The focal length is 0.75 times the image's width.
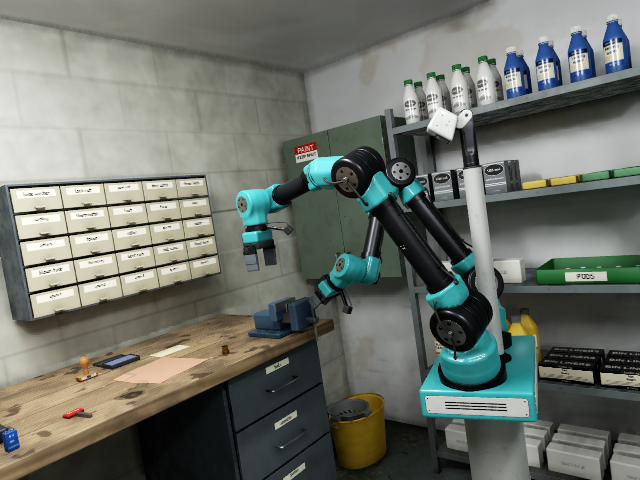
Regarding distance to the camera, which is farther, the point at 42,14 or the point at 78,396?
the point at 42,14

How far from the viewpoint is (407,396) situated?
286.6 centimetres

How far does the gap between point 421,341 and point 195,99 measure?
1.594 m

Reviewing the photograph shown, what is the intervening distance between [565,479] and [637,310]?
766mm

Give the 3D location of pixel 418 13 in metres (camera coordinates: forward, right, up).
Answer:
(2.289, 0.465, 1.069)

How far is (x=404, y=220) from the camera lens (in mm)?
1220

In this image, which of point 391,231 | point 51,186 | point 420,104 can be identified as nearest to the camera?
point 391,231

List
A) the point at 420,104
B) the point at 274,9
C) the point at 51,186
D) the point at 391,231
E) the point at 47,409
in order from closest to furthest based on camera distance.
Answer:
the point at 391,231 → the point at 47,409 → the point at 51,186 → the point at 274,9 → the point at 420,104

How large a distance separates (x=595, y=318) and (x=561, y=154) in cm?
74.9

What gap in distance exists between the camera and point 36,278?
1606 millimetres

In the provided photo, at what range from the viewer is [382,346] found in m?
2.928

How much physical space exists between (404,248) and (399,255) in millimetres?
1183

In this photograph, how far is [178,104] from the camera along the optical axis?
90.09 inches

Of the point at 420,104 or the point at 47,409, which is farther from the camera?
the point at 420,104

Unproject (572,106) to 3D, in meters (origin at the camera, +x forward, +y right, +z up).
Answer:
(2.106, 1.097, 0.580)

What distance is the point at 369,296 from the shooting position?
115.52 inches

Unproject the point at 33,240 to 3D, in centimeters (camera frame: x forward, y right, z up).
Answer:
(176.1, -104.0, -0.2)

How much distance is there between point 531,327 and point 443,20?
5.026 ft

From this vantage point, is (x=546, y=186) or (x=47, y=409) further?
(x=546, y=186)

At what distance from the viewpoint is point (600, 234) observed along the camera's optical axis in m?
2.110

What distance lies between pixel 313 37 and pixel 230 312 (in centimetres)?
143.1

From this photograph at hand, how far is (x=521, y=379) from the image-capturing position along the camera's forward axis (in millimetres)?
1281

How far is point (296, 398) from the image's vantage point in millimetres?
1857
